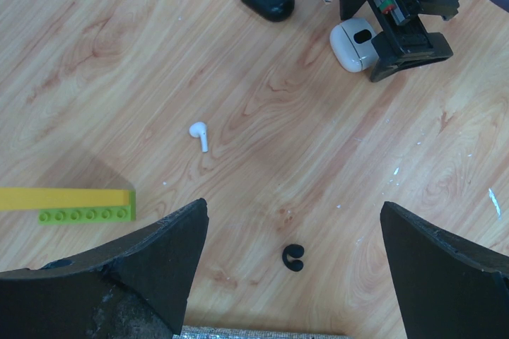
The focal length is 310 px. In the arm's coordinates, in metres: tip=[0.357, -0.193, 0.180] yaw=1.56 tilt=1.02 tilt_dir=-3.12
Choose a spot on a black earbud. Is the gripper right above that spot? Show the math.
Black earbud: at (294, 250)
Going straight down, the gripper lands at: (303, 209)
Offset right in the picture ≈ -0.009 m
Offset up in the picture ≈ -0.041 m
Picture right, in the arm's axes = (cos(yaw), sin(yaw)) = (cos(1.56), sin(1.56)) = (0.011, 1.000)
Picture up, in the arm's axes = (-sin(yaw), cos(yaw)) = (-1.000, 0.011)
Move = offset right × picture right + offset up × picture up = -0.009 × (0.011, 1.000) + (-0.041) × (-1.000, 0.011) = (0.041, -0.009) m
Goal = tip + move = (0.357, -0.193) + (0.041, -0.009) = (0.398, -0.202) m
Distance to move = √(0.041² + (-0.009)²) = 0.042 m
Lined up (within 0.02 m)? 0.042 ≥ 0.02, so no
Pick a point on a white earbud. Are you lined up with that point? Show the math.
White earbud: at (198, 127)
Going straight down, the gripper lands at: (303, 209)
Offset right in the picture ≈ -0.108 m
Offset up in the picture ≈ 0.082 m
Picture right, in the arm's axes = (cos(yaw), sin(yaw)) = (cos(1.56), sin(1.56)) = (0.011, 1.000)
Picture up, in the arm's axes = (-sin(yaw), cos(yaw)) = (-1.000, 0.011)
Move = offset right × picture right + offset up × picture up = -0.108 × (0.011, 1.000) + 0.082 × (-1.000, 0.011) = (-0.083, -0.107) m
Goal = tip + move = (0.357, -0.193) + (-0.083, -0.107) = (0.274, -0.300) m
Distance to move = √((-0.083)² + (-0.107)²) = 0.135 m
Lined up (within 0.02 m)? 0.135 ≥ 0.02, so no
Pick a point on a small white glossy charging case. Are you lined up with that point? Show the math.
Small white glossy charging case: at (352, 33)
Going straight down, the gripper lands at: (303, 209)
Offset right in the picture ≈ 0.048 m
Offset up in the picture ≈ 0.176 m
Picture right, in the arm's axes = (cos(yaw), sin(yaw)) = (cos(1.56), sin(1.56)) = (0.011, 1.000)
Picture up, in the arm's axes = (-sin(yaw), cos(yaw)) = (-1.000, 0.011)
Move = offset right × picture right + offset up × picture up = 0.048 × (0.011, 1.000) + 0.176 × (-1.000, 0.011) = (-0.175, 0.050) m
Goal = tip + move = (0.357, -0.193) + (-0.175, 0.050) = (0.182, -0.143) m
Distance to move = √((-0.175)² + 0.050²) = 0.182 m
Lined up (within 0.02 m)? 0.182 ≥ 0.02, so no
